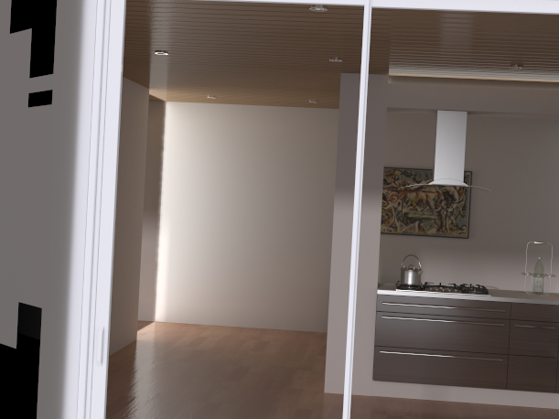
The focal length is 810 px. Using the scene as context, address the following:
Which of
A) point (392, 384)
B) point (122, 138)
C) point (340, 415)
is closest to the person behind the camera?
point (340, 415)

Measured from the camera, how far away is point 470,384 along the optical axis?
6.62m

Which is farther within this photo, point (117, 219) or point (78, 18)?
point (117, 219)

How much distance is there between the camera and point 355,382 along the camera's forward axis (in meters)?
6.82

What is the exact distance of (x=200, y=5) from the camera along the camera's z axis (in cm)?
458

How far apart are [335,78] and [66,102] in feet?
12.9

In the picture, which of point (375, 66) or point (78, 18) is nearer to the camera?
point (78, 18)

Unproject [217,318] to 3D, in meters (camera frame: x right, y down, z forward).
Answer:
(-0.76, 1.33, 9.96)

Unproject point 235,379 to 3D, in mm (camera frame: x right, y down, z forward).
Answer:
(-386, 1499, 7215)

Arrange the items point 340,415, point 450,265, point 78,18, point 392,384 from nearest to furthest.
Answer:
point 78,18, point 340,415, point 392,384, point 450,265

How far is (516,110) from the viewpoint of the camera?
6.61m

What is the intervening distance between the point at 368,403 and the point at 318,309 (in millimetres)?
3288

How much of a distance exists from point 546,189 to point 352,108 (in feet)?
12.2

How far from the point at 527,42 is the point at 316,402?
10.7 ft

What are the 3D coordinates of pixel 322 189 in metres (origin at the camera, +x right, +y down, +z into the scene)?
(0.52, -0.24, 9.77)

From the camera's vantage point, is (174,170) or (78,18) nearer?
(78,18)

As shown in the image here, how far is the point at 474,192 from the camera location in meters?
9.54

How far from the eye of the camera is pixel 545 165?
9429mm

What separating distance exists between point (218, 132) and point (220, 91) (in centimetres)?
137

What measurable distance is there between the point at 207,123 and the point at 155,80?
1.92 m

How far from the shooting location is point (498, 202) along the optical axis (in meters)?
9.51

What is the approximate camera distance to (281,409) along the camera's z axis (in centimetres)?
628

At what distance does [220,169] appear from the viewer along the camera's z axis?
9923 millimetres
